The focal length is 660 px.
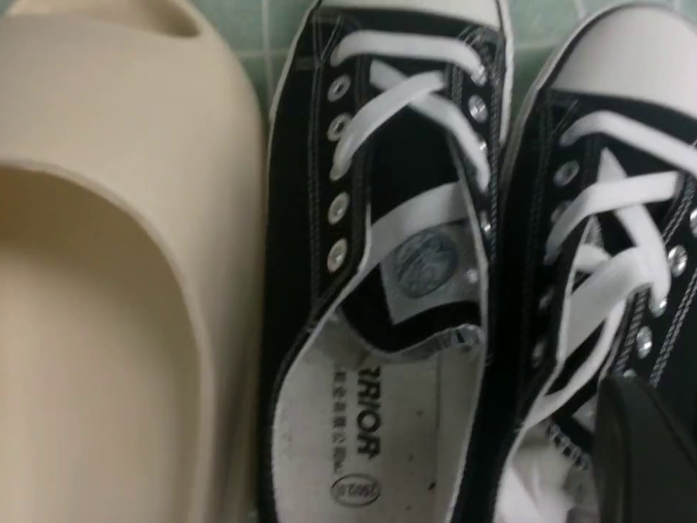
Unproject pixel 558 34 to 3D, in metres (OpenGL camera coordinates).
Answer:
(0.105, 0.113, -0.323)

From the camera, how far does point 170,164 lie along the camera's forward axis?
0.775 ft

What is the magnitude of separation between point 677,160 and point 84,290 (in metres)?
0.217

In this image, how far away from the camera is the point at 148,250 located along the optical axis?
0.257m

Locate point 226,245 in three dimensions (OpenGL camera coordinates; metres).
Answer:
(-0.044, 0.006, -0.240)

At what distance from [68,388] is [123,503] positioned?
46mm

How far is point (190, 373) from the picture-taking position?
25.7 centimetres

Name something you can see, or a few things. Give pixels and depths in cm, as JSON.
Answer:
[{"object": "cream slide", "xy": [72, 290], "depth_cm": 25.6}]

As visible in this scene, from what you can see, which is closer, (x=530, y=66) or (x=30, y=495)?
(x=30, y=495)

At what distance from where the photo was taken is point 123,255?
0.852ft

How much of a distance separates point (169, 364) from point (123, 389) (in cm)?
1.9

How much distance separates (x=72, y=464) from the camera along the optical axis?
0.246 m

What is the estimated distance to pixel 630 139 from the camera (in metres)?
0.211

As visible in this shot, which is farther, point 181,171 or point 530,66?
point 530,66

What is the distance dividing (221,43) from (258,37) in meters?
0.039

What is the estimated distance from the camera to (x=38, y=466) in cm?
24.1

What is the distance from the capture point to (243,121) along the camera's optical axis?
28.0 centimetres
